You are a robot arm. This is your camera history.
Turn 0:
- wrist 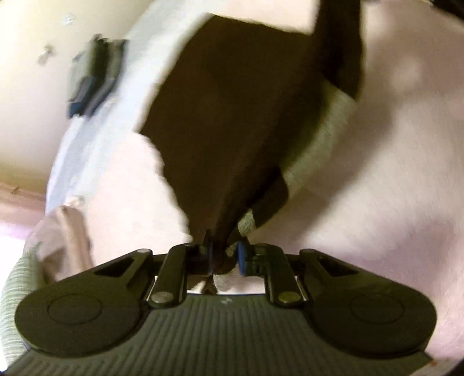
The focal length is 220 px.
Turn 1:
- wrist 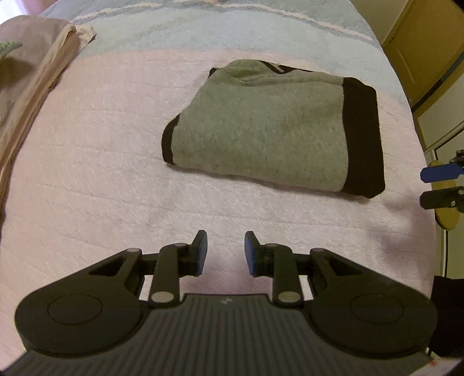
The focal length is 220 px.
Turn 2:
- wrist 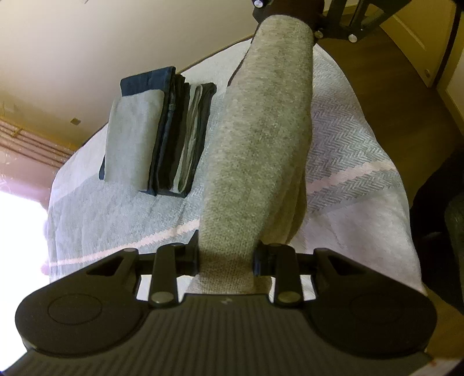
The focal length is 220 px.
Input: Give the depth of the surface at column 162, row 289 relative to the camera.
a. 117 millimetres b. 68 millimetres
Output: b
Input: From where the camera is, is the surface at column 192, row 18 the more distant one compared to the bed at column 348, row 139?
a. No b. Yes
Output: b
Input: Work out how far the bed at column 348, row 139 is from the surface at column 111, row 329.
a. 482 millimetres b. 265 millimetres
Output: a
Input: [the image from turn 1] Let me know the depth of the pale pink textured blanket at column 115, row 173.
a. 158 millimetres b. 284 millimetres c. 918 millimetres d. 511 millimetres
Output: b
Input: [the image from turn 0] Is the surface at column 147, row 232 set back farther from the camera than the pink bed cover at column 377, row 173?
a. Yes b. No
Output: a
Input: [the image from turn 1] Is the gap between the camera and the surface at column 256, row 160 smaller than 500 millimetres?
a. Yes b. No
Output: a
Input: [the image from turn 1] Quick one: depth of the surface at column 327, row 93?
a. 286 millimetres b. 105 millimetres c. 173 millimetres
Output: a
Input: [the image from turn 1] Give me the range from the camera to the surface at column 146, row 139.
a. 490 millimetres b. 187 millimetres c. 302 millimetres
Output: c
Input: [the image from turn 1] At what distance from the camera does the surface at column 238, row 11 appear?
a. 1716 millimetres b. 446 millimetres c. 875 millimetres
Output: b
